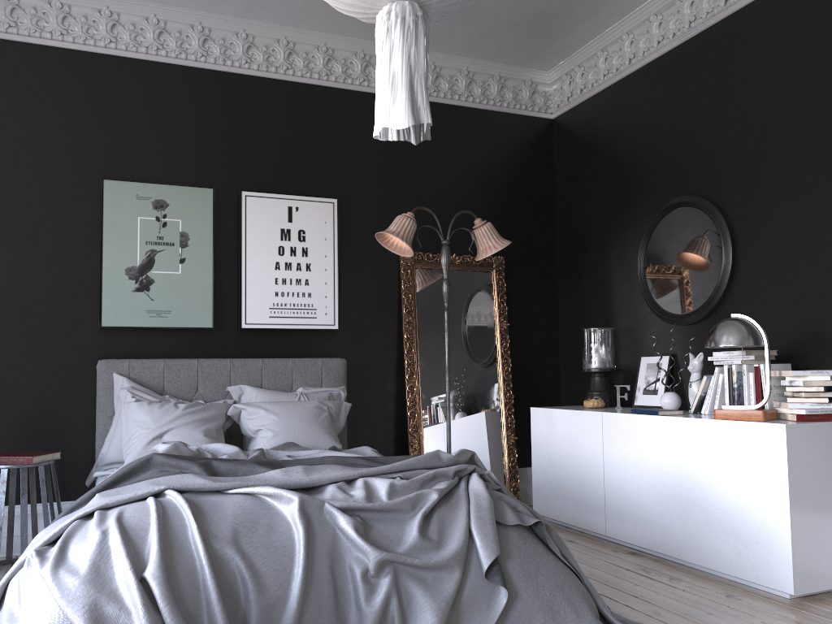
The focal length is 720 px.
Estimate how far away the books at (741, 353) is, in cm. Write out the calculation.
Edge pixels: (712, 353), (777, 352)
True size ≈ 39.2 cm
Size in pixels = sqrt((777 - 712)^2 + (353 - 352)^2) = 65 px
Distance from the camera = focal length * true size / size in pixels = 720 * 39.2 / 65 = 434.2 cm
